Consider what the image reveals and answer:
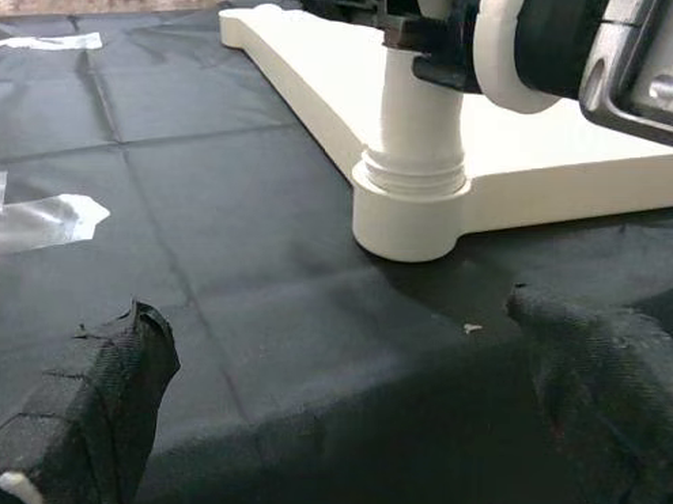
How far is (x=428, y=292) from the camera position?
0.255 metres

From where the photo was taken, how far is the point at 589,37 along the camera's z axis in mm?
146

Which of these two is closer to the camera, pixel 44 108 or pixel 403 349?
pixel 403 349

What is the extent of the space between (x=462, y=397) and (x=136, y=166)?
0.246 meters

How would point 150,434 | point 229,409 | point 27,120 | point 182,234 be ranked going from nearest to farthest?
point 150,434, point 229,409, point 182,234, point 27,120

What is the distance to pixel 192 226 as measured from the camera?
29.0cm

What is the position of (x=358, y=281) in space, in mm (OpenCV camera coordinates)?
(10, 14, 259)

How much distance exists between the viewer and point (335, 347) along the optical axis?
0.220 m

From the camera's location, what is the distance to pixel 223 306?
23.6 cm

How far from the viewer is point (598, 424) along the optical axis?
0.078 m

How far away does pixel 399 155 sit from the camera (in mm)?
257

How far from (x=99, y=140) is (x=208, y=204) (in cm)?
12.7

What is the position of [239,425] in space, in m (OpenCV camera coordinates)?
(-0.034, 0.060, 0.189)

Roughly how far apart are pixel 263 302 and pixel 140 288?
5.6 cm

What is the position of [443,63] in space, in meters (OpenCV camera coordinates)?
(0.037, -0.066, 0.196)

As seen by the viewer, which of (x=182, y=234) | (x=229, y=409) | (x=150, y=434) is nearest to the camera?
(x=150, y=434)

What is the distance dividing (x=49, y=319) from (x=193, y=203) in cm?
11.2

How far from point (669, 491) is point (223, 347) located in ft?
0.563

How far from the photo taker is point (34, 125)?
399mm

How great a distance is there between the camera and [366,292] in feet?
0.828

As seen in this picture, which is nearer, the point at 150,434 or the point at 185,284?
the point at 150,434

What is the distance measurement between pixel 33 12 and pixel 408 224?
0.882m

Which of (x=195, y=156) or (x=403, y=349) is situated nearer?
(x=403, y=349)
